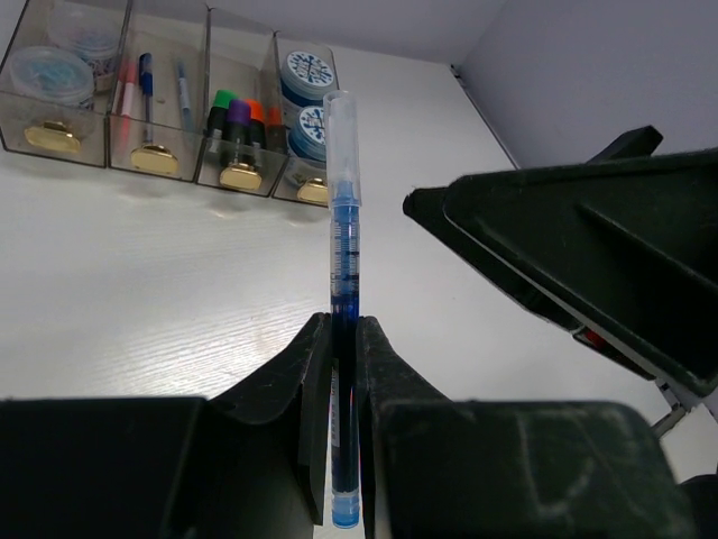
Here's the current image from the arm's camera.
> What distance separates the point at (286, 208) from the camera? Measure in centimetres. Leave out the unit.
48.6
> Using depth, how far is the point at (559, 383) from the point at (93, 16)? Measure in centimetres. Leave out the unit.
65.3
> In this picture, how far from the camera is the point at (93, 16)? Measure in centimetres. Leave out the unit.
43.4
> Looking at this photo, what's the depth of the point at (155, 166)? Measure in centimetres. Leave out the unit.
40.1
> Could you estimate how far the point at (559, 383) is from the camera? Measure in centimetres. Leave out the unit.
53.8
